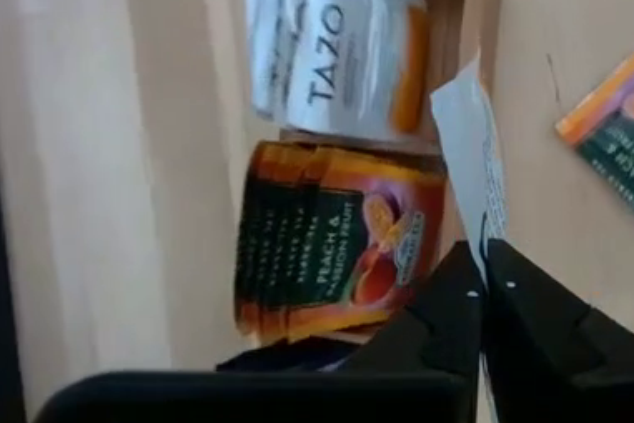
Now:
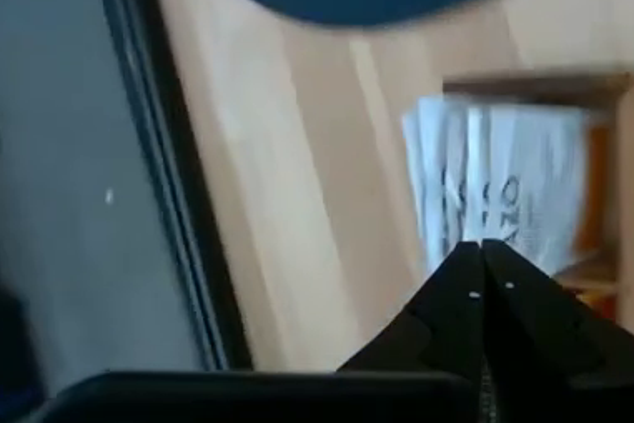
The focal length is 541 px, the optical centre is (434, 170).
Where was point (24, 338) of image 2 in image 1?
out of view
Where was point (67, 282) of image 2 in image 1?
out of view
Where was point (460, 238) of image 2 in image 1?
[290, 64]
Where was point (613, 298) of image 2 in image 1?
[439, 168]
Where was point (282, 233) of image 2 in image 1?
[76, 129]
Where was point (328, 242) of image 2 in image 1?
[135, 139]
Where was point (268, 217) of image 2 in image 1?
[62, 109]
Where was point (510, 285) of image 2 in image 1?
on the gripper
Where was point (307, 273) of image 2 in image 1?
[101, 176]
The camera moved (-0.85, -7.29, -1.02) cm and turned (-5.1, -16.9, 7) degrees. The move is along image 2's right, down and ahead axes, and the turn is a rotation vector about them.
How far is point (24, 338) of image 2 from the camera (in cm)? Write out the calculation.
Same point in image 1: out of view, so can't triangulate
Depth ≈ 259.2 cm
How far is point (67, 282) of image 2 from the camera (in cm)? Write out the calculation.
Same point in image 1: out of view, so can't triangulate
Depth ≈ 227.9 cm
